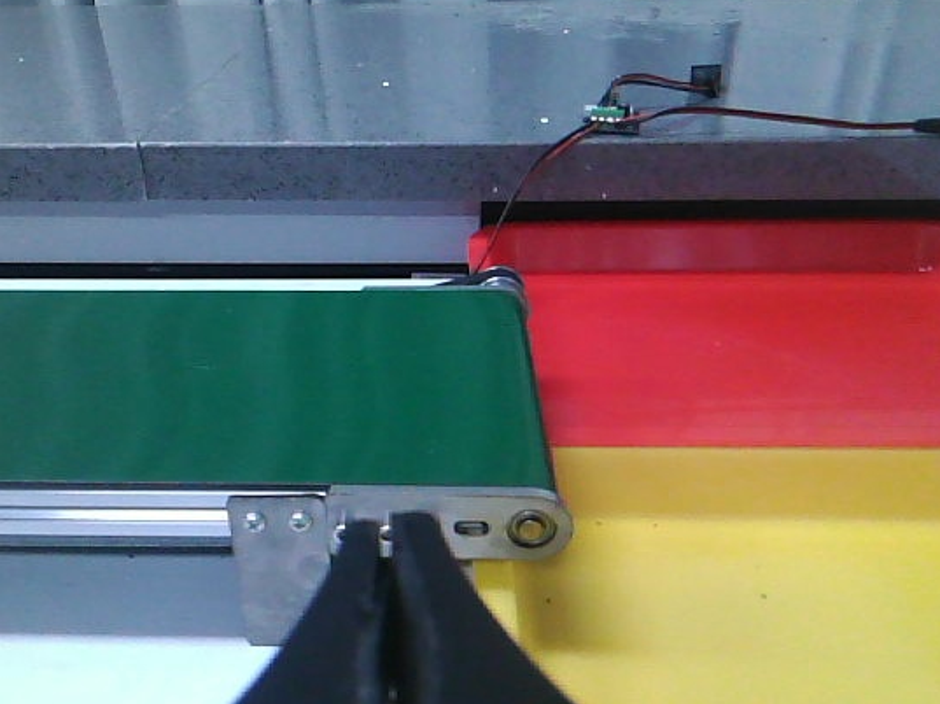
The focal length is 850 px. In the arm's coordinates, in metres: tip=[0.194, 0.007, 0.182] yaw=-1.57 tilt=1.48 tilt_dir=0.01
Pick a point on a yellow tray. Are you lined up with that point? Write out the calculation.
Yellow tray: pixel (758, 617)
Spot straight below the gripper: below the picture
Offset right in the picture ≈ 0.112 m
Offset up in the picture ≈ 0.148 m
Picture right, in the arm's axes = (cos(yaw), sin(yaw)) = (cos(-1.57), sin(-1.57)) = (0.001, -1.000)
Picture up, in the arm's axes = (-sin(yaw), cos(yaw)) = (1.000, 0.001)
Move = offset right × picture right + offset up × picture up = 0.112 × (0.001, -1.000) + 0.148 × (1.000, 0.001) = (0.148, -0.112) m
Target = tip + move = (0.194, 0.007) + (0.148, -0.112) = (0.342, -0.105) m
Length of the move = √(0.148² + (-0.112)²) = 0.186 m
Lined up (within 0.02 m)? 0.186 ≥ 0.02, so no
